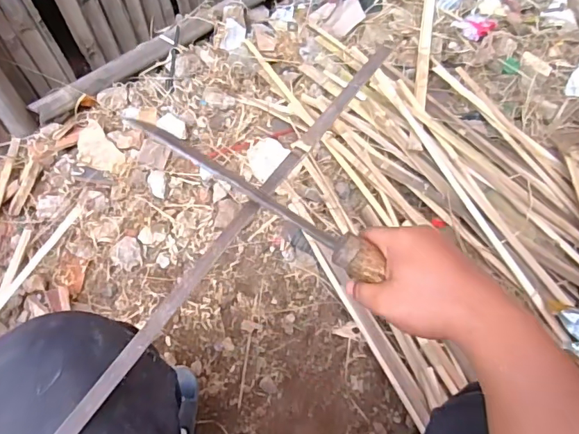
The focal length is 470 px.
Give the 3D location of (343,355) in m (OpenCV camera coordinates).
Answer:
(0.088, 0.221, 0.808)

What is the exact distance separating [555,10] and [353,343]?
37.37 inches

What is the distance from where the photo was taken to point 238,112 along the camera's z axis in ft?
3.167

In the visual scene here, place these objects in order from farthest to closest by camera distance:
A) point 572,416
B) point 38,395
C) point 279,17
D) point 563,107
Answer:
point 279,17 > point 563,107 > point 38,395 > point 572,416

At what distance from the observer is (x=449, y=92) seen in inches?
39.77

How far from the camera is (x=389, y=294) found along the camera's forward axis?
0.383 metres

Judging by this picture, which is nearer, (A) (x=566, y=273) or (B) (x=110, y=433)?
(B) (x=110, y=433)

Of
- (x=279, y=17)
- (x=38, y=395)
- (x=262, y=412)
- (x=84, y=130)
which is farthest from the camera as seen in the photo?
(x=279, y=17)

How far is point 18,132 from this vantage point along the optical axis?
0.863m

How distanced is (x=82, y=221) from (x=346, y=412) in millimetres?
547

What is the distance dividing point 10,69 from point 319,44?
24.82 inches

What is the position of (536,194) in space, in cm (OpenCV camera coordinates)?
(45.3, -4.5, 88.3)

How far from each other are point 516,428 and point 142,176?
2.391 feet

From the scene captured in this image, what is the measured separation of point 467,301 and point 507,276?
519mm

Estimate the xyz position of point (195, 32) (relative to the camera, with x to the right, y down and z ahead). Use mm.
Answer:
(-207, -405, 992)

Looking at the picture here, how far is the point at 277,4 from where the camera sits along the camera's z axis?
1139 mm

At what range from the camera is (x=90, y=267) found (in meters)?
0.823

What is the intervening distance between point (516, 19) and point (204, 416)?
3.537ft

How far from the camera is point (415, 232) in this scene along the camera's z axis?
1.291ft

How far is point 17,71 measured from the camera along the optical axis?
2.745 ft

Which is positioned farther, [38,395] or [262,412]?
[262,412]

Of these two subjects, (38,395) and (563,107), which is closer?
(38,395)

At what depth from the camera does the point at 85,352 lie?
38.9 centimetres
